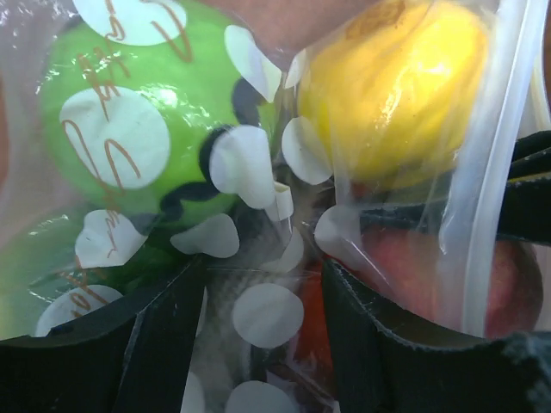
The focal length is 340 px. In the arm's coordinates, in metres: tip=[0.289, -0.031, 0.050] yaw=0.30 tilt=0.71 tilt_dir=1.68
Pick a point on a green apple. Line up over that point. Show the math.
Green apple: at (134, 111)
Where the gripper would land: (262, 264)
Error right in the image ≈ -0.042 m
Error up in the image ≈ 0.059 m
Image right, in the arm's axes = (cos(yaw), sin(yaw)) = (cos(0.30), sin(0.30)) = (0.955, 0.296)
Image up, in the arm's axes = (-sin(yaw), cos(yaw)) = (-0.296, 0.955)
Move = error right * image right + error up * image up = -0.042 * (0.955, 0.296) + 0.059 * (-0.296, 0.955) = (-0.058, 0.044) m
Target = tip + move = (0.289, -0.031) + (-0.058, 0.044) = (0.231, 0.013) m
Length of the move = sqrt((-0.058)^2 + 0.044^2) = 0.073 m
Already lined up (within 0.02 m)? 0.073 >= 0.02, so no
